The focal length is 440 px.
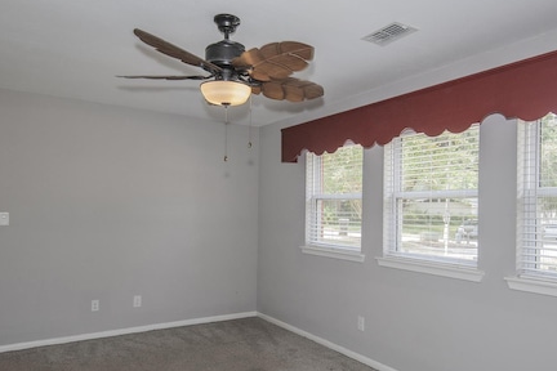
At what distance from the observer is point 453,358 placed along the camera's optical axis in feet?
9.85

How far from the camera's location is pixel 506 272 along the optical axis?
2738 millimetres

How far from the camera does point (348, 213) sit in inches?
167

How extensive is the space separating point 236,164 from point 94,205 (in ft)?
5.53

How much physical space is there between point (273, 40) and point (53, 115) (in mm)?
2664

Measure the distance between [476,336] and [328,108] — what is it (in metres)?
2.51

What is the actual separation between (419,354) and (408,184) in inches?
53.4

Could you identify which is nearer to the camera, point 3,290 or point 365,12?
point 365,12

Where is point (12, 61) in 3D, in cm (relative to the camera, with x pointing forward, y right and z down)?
(340, -197, -91)

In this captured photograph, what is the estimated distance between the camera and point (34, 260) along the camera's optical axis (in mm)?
4242

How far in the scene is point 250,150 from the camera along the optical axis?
5.55m

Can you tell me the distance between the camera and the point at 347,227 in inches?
167

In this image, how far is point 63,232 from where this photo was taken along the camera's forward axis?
4395 mm

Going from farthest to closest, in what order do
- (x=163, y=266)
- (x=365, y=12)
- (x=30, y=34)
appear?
1. (x=163, y=266)
2. (x=30, y=34)
3. (x=365, y=12)

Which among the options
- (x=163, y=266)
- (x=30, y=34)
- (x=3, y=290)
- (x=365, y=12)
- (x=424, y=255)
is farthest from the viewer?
(x=163, y=266)

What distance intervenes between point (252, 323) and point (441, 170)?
2.90m

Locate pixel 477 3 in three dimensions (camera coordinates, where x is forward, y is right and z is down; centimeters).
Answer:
(227, 103, -93)

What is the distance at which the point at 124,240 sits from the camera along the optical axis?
15.4ft

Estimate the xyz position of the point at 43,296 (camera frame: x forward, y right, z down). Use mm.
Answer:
(4255, -2261, 1082)

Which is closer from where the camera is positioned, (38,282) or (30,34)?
(30,34)

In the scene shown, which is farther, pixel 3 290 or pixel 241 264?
pixel 241 264

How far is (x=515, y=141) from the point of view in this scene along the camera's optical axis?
2.75m

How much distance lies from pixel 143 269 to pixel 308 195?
1.97 meters
